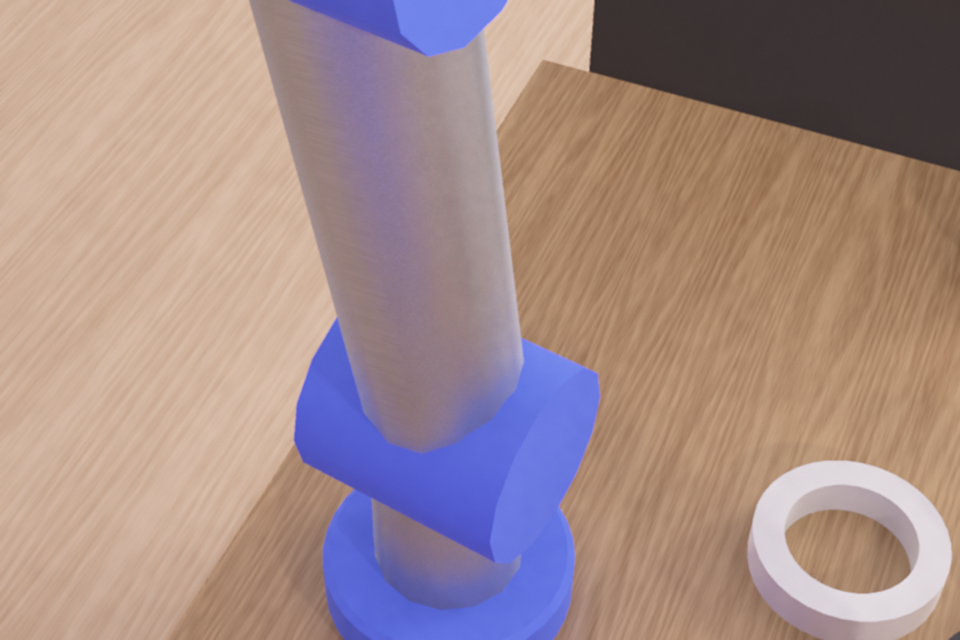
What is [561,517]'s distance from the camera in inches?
36.88

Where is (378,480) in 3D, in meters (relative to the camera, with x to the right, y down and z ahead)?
(-0.049, 0.078, 0.809)

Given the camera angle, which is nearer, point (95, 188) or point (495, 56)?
point (95, 188)

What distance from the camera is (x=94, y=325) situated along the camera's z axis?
2.163 meters

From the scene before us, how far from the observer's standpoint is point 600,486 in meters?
0.995

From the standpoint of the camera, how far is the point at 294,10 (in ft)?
1.811

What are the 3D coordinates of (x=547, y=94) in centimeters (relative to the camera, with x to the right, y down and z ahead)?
(5.1, -17.0, 124.9)

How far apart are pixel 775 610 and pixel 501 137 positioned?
43.5 cm

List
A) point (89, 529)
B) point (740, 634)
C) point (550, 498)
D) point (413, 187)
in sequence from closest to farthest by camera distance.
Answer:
1. point (413, 187)
2. point (550, 498)
3. point (740, 634)
4. point (89, 529)

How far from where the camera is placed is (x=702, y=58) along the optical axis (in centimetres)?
141.1

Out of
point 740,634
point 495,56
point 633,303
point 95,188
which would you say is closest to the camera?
point 740,634

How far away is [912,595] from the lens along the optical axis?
3.003 ft

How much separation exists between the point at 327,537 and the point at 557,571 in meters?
0.130

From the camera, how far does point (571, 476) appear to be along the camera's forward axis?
86.3cm

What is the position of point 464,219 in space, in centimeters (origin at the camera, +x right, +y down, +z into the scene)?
(-0.6, -4.0, 65.4)

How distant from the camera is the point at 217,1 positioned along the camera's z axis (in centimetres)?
265.2

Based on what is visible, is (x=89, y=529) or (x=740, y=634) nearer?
(x=740, y=634)

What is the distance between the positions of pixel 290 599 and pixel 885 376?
0.404 metres

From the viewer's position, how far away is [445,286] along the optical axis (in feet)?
2.234

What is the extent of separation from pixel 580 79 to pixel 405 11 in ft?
2.526

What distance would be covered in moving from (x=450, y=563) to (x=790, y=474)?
229mm

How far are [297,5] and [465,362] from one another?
0.226m

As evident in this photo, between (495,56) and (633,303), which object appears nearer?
(633,303)
